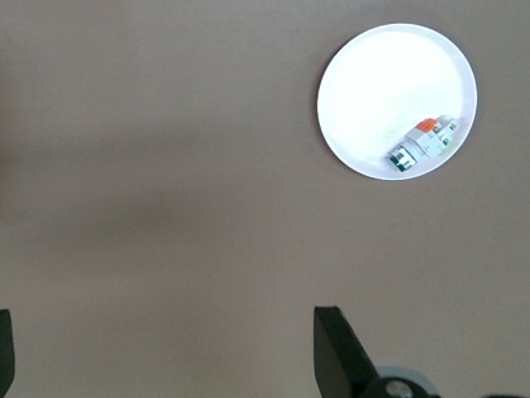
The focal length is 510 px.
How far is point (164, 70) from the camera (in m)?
0.624
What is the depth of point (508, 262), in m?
0.638
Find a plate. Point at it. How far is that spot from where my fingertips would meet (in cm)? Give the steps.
Where the fingertips would meet: at (163, 317), depth ≈ 16.4 cm
Plate: at (398, 76), depth ≈ 60.5 cm
Ahead = object depth − fingertip depth = 60.5 − 16.4 = 44.1 cm
Right of the fingertips ≈ 24.9 cm
Down from the fingertips ≈ -12.6 cm
Straight-line distance = √(ahead² + right² + down²) = √(44.1² + 24.9² + (-12.6)²) = 52.2 cm
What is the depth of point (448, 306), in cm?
65.2
